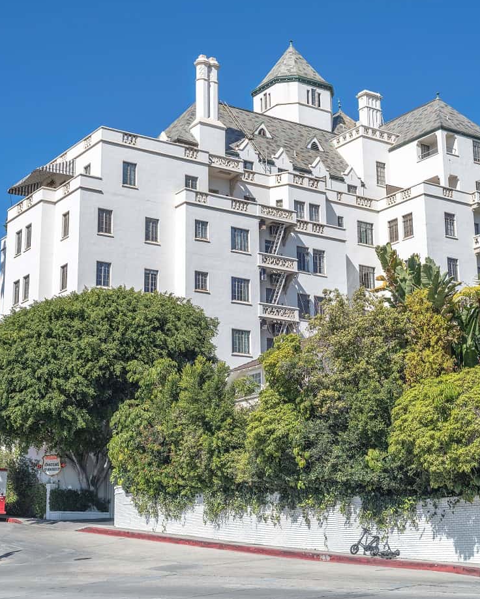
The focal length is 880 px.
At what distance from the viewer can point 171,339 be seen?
4125 centimetres

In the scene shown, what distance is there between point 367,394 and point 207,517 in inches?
364

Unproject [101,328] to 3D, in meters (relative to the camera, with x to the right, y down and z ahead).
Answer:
(-6.30, 1.33, 39.96)

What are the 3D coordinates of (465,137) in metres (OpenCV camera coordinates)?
(16.68, -11.94, 64.94)

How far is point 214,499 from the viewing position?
31.4 metres

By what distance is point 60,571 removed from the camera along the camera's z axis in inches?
898

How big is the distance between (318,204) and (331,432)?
35.2m

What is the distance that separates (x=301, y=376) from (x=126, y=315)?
1566 cm

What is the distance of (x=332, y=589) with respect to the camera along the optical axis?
698 inches

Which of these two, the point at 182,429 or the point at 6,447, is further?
the point at 6,447

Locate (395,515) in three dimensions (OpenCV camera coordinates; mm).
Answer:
(4480, 6236, 25364)

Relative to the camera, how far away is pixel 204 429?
31462 mm

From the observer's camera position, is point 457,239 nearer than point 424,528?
No

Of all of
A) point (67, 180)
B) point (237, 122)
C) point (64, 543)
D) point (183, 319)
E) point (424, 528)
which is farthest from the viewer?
point (237, 122)

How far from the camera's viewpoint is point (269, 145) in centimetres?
6504

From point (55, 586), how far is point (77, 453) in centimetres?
2375

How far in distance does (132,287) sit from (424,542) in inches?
1022

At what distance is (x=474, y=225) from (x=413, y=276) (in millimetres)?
35864

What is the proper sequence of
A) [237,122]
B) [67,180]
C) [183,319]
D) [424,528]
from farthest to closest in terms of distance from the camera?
[237,122] > [67,180] > [183,319] > [424,528]

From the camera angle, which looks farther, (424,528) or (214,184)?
(214,184)

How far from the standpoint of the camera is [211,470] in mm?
30918

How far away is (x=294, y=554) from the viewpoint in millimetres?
26113

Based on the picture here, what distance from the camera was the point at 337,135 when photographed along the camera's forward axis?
70045mm
